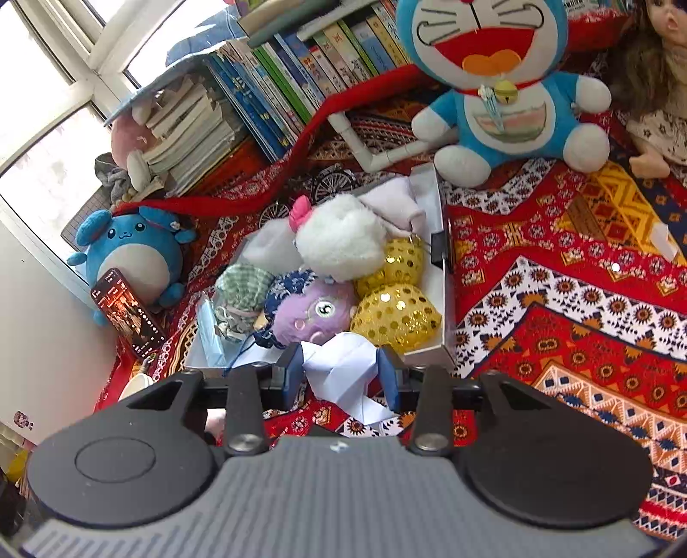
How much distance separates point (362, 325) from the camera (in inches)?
9.37

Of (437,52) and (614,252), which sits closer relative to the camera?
(614,252)

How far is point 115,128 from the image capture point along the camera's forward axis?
449 mm

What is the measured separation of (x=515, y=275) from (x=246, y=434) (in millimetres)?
228

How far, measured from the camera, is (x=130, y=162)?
48.1 cm

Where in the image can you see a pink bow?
(300, 212)

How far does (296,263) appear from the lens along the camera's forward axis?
368 millimetres

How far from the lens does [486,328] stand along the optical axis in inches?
8.34

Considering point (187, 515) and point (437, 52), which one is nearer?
point (187, 515)

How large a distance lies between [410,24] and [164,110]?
17.41 inches

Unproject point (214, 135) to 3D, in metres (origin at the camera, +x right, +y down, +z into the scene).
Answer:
(-0.196, -0.217, 0.446)

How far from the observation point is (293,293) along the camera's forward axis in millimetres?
315

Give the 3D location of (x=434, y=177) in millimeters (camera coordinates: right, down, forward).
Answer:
(104, -104, 330)

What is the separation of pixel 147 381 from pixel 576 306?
0.358 metres

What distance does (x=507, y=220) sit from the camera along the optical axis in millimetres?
259

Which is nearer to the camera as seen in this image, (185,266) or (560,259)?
(560,259)

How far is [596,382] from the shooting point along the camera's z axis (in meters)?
0.141

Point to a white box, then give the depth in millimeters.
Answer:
[438,350], 192 millimeters

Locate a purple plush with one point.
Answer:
(311, 316)

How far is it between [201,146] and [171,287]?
0.273 metres
